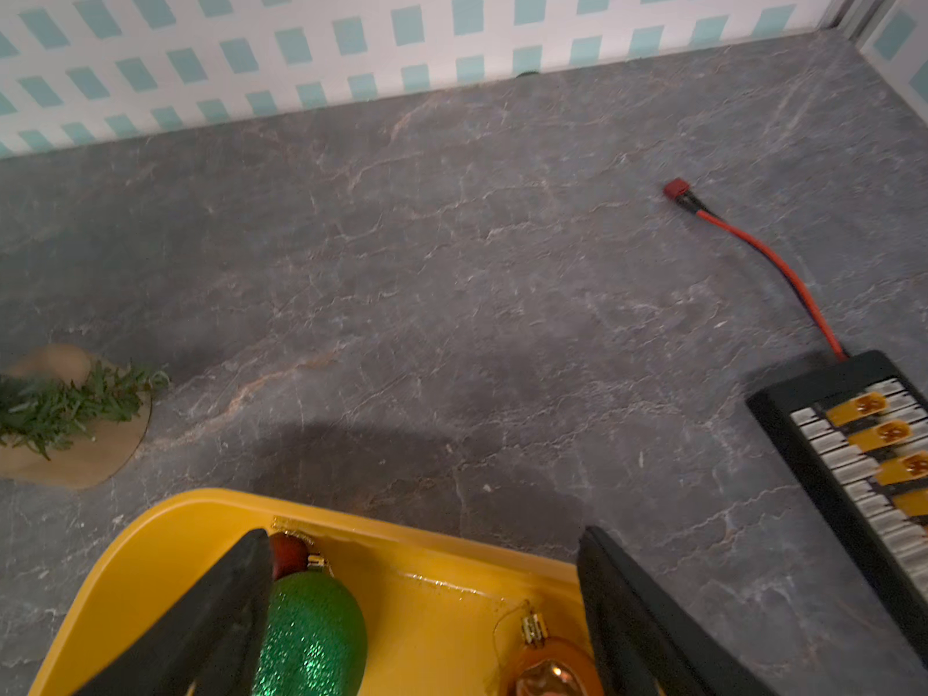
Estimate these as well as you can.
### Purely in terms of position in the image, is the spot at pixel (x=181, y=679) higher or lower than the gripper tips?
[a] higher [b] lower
[b]

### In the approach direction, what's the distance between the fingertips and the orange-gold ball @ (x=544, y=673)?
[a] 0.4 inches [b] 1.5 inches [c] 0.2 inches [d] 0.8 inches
[d]

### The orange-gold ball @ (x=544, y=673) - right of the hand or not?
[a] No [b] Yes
[b]

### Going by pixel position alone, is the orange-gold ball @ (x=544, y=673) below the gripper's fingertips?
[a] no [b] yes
[b]

